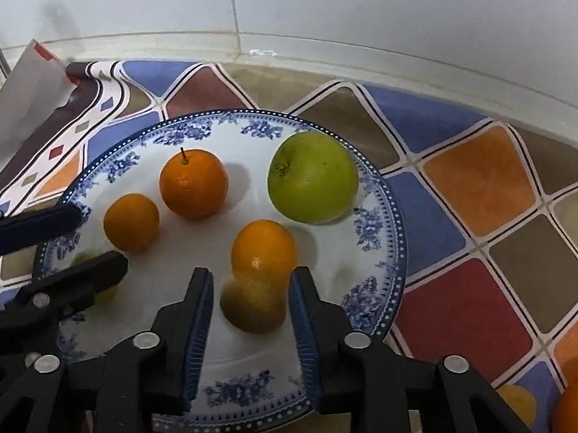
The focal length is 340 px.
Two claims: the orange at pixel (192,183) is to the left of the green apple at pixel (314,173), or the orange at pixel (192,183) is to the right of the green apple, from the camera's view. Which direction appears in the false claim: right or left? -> right
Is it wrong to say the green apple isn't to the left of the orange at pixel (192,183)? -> no
